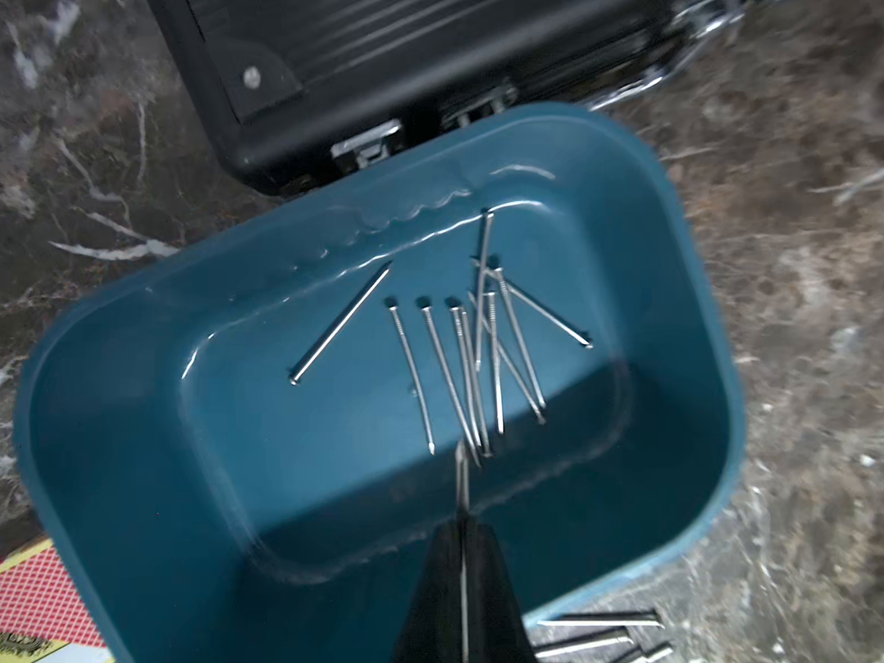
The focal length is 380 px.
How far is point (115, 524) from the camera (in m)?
0.150
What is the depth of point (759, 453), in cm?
21.3
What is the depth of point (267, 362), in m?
0.193
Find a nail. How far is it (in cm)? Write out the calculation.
Position in the image: (383, 272)
Edge pixels: (290, 382), (391, 261)
Span in pixels = sqrt((391 - 290)^2 + (382 - 261)^2) = 158 px
Actual span: about 7.7 cm
Distance = focal length * actual span / span in pixels = 380 * 7.7 / 158 = 18.5 cm
